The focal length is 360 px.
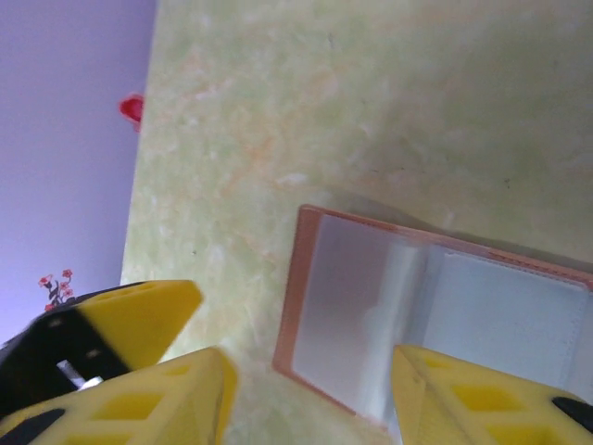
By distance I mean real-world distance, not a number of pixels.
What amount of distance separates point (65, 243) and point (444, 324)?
51.7 cm

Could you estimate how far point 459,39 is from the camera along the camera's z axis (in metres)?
0.17

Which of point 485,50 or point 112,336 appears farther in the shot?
point 112,336

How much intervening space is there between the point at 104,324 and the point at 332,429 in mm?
143

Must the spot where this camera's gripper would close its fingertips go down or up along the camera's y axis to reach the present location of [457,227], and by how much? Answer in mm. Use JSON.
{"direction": "up", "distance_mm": 34}

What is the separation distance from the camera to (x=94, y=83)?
470mm

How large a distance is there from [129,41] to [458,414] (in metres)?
0.57

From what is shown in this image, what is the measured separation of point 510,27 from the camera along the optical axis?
5.87 inches

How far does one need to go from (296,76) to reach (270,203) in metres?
0.09

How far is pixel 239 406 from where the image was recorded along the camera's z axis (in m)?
0.28

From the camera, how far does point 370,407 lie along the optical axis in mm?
190

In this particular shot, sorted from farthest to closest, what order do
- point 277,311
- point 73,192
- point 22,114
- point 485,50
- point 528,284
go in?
point 73,192, point 22,114, point 277,311, point 485,50, point 528,284

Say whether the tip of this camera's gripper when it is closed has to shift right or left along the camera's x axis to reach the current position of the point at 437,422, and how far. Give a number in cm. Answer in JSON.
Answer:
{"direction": "right", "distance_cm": 2.3}

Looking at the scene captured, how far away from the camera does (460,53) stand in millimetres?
164

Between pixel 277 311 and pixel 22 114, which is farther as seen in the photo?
pixel 22 114

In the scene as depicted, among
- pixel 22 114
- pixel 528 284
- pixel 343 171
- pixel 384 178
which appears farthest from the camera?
pixel 22 114

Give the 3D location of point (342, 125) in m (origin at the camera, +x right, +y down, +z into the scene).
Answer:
(0.026, -0.058, 0.214)

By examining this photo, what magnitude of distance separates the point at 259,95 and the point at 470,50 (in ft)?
0.51

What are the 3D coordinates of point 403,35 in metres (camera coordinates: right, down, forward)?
(0.054, -0.097, 0.186)

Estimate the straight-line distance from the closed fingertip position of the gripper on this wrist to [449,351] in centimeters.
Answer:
9.0

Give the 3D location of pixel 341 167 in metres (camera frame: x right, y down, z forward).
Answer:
(0.025, -0.033, 0.213)

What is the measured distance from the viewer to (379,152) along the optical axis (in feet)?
0.64

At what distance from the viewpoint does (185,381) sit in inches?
2.89

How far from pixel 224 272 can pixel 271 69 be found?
6.41 inches

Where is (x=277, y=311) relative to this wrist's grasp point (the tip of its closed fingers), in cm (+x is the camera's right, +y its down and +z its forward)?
(-1.7, 2.4, 15.7)

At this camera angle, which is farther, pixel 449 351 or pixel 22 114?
pixel 22 114

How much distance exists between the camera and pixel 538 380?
131 millimetres
